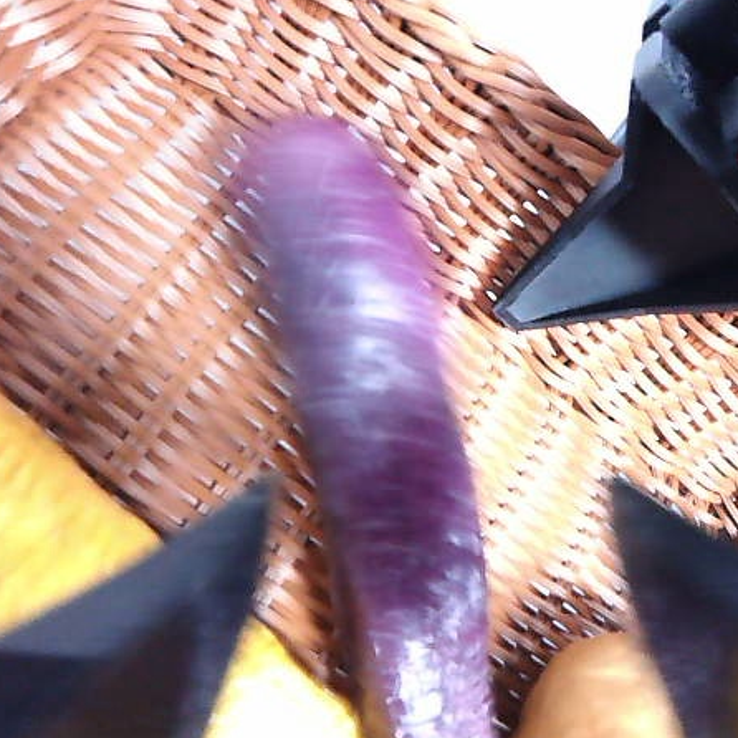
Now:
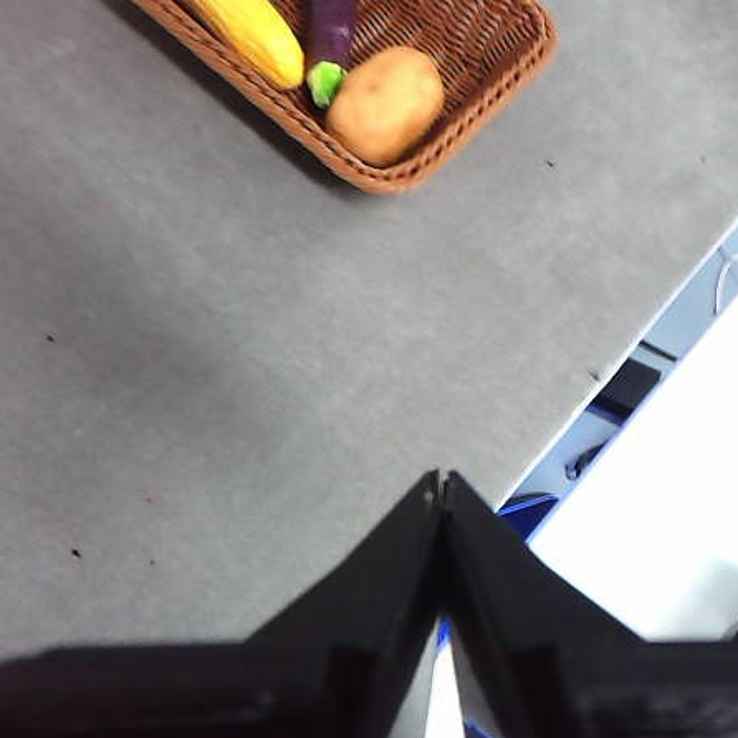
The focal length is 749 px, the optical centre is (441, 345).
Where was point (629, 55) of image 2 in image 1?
hidden
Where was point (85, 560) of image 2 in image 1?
out of view
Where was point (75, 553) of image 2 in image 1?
out of view
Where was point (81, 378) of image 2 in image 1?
out of view
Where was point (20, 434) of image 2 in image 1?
out of view
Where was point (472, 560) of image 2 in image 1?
on the gripper
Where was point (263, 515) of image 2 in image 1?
out of view
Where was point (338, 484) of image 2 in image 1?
out of view
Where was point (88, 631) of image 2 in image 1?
out of view
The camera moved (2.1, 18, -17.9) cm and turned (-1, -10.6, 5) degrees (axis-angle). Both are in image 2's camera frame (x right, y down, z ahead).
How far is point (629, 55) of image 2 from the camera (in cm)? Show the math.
Same point in image 1: hidden, so can't triangulate
Depth ≈ 59.9 cm
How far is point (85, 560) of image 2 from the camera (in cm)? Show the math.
Same point in image 1: out of view, so can't triangulate
Depth ≈ 39.4 cm
